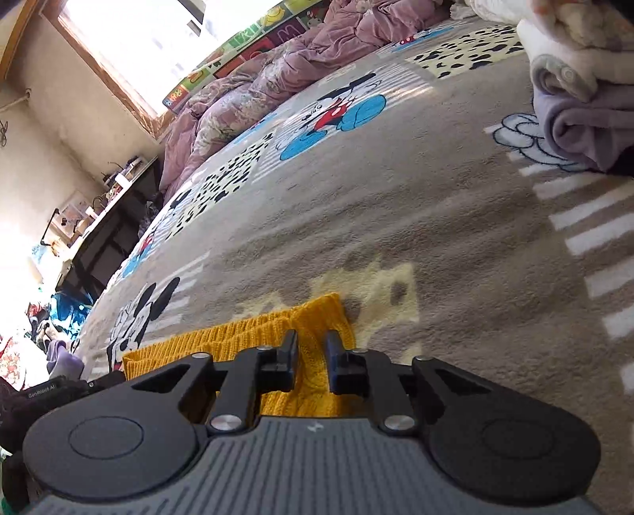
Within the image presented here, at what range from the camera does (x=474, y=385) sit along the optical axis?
6.8cm

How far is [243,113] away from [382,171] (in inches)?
41.13

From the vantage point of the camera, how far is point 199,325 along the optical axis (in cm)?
26.3

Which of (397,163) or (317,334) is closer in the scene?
(317,334)

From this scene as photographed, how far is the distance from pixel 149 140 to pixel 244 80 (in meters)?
0.813

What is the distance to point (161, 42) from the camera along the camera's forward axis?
3.772 ft

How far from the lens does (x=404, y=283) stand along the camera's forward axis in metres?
0.151

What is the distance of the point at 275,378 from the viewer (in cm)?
9.0

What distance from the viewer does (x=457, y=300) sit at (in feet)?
0.405

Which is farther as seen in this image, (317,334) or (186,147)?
(186,147)

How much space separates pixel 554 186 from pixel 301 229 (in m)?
0.200

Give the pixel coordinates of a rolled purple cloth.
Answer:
(586,126)

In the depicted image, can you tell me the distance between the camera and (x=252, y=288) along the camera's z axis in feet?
0.800

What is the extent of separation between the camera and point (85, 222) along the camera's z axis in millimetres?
1578

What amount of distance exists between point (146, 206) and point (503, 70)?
2.152 meters

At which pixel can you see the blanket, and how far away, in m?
(396, 206), 0.195 m

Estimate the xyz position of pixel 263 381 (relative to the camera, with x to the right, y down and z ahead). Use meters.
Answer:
(-0.016, 0.037, 0.090)

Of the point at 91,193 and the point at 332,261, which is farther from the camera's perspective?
the point at 91,193

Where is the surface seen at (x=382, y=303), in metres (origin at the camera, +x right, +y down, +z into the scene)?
(0.037, 0.019, 0.151)

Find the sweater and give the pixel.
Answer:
(246, 332)
